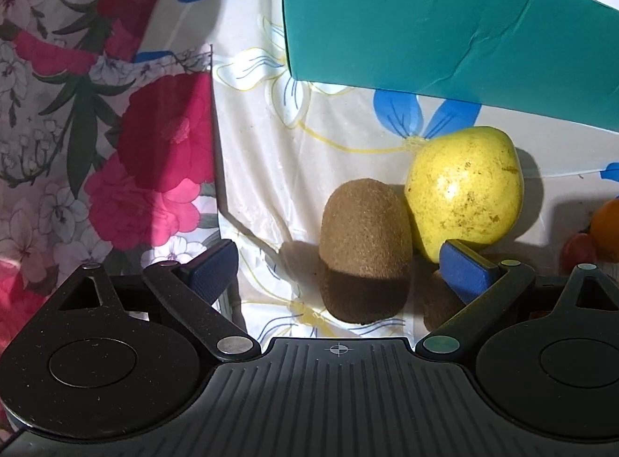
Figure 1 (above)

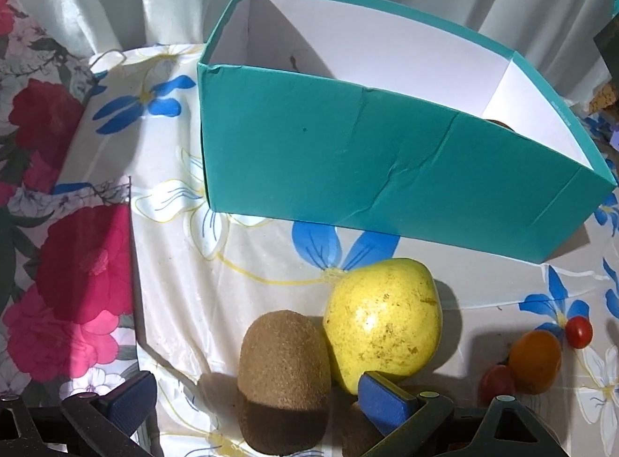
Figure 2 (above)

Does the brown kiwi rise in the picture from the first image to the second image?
no
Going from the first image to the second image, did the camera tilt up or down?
up
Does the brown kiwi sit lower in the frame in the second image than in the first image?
yes
